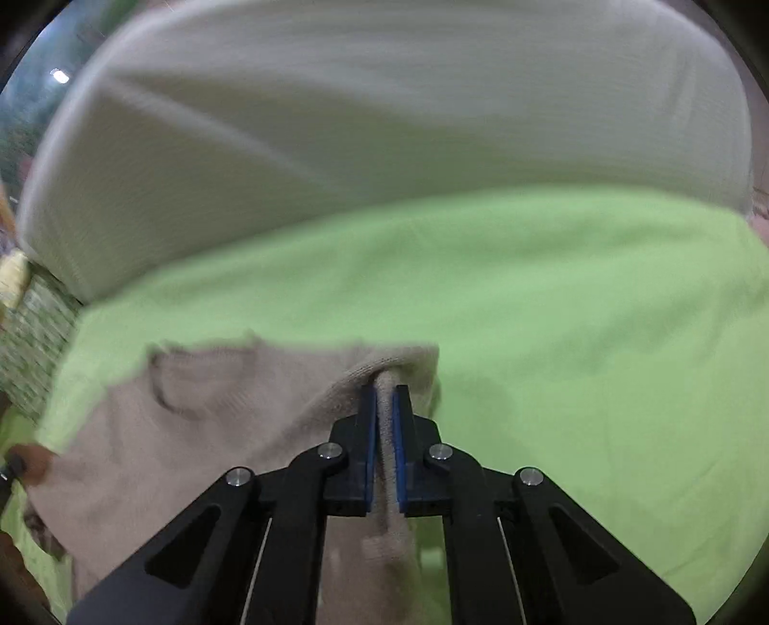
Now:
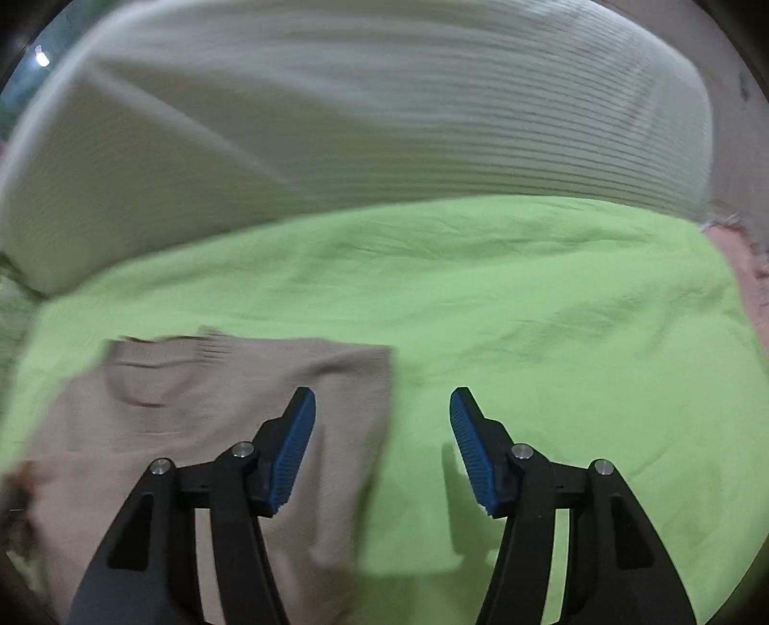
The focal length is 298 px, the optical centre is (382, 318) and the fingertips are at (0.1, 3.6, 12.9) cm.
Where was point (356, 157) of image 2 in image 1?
[393, 152]
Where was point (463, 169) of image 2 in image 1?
[504, 160]
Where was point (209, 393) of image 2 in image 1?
[256, 398]
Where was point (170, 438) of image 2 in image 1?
[216, 444]
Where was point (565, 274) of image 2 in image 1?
[617, 273]
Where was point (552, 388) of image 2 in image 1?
[608, 397]
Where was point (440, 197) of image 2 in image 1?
[483, 189]
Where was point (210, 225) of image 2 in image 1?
[248, 227]
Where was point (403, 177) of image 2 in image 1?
[442, 170]
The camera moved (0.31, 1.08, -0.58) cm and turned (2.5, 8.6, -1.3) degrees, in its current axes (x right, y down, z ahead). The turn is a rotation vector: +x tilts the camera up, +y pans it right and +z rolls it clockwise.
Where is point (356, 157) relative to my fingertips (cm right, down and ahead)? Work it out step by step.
Match in image 1: (393, 152)
Lens distortion: noticeable, but triangulation still works here
With the camera's turn undone = (393, 152) rotated by (-2.5, -8.6, 1.3) degrees = (352, 168)
Disparity in y = 168 - 157 = 11 px
Pixels from centre = 168 - 318 = -150 px
Depth = (focal length * move down - pixels from centre * move ahead) / disparity = (298 * 1.08 - (-150) * (-0.58)) / 11 = (321.84 - 87) / 11 = 234.84 / 11 = 21.3 cm
Right of the camera ~ -2.1 cm
Down from the camera ~ -12.9 cm
Offset = (right, down, depth) - fingertips = (-2.1, -12.9, 21.3) - (0.1, 3.6, 12.9) = (-2.2, -16.5, 8.4) cm
Between the fingers? no
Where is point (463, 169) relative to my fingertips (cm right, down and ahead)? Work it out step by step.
Match in image 1: (504, 160)
Lens distortion: too large to triangulate
Depth by eye ~ 22.8 cm
Right of the camera ~ 6.9 cm
Down from the camera ~ -13.0 cm
Offset = (right, down, depth) - fingertips = (6.9, -13.0, 22.8) - (0.1, 3.6, 12.9) = (6.8, -16.6, 9.9) cm
Between the fingers? no
